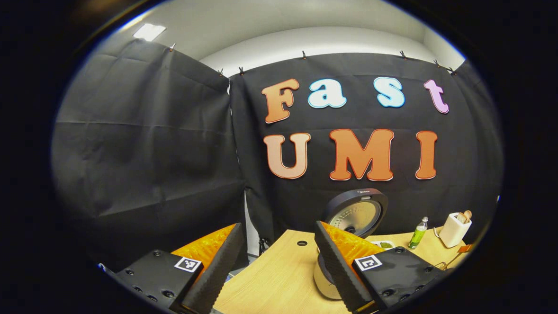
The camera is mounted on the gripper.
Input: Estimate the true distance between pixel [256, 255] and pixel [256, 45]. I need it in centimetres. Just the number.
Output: 241.9
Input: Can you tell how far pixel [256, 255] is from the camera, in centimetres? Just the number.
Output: 126.3
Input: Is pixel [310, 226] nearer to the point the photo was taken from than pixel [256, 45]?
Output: yes
